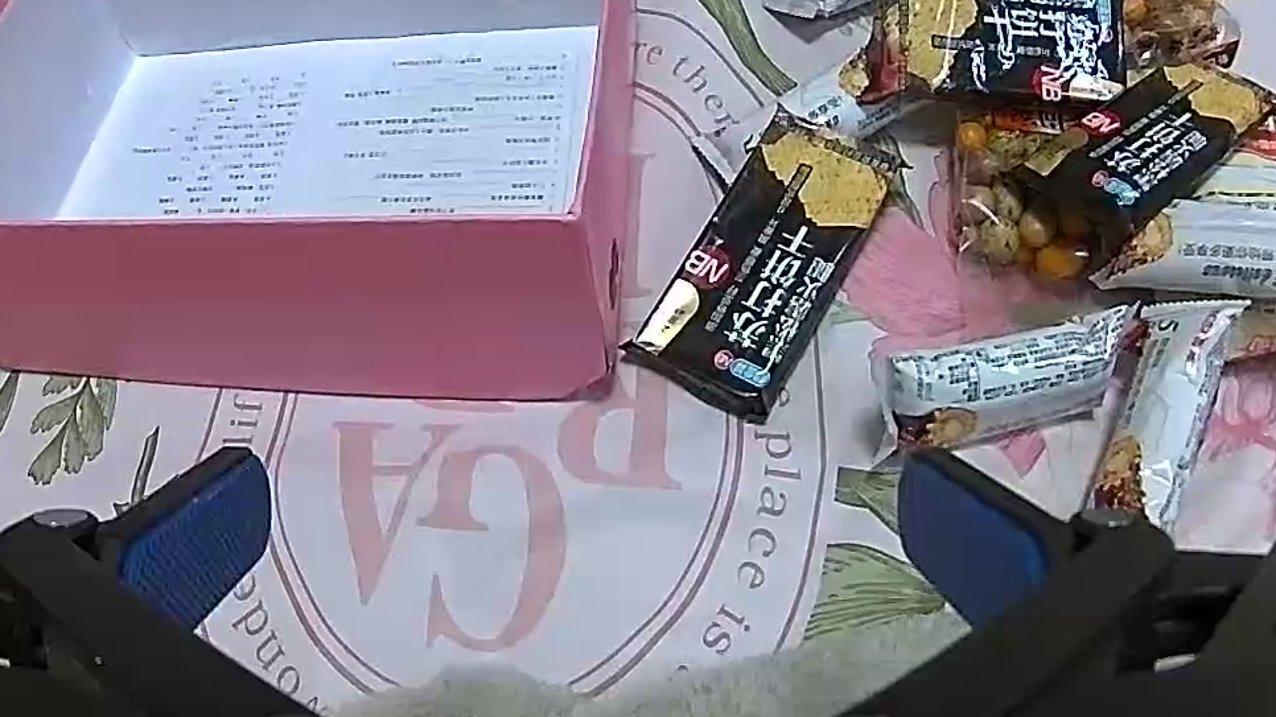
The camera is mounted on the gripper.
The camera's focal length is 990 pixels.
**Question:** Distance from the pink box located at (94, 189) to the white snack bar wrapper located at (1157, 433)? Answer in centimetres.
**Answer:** Straight line: 47.2 cm.

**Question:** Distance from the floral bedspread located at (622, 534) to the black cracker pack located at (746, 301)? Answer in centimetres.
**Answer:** Straight line: 9.5 cm.

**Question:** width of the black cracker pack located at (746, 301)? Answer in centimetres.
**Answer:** Around 5.5 cm, I'd say.

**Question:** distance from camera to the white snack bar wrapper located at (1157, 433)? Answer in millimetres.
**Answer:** Estimated at 285 mm.

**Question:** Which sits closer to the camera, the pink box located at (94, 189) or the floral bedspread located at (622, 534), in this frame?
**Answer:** The floral bedspread, it seems.

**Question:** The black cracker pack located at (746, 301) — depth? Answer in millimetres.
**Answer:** 355 mm.

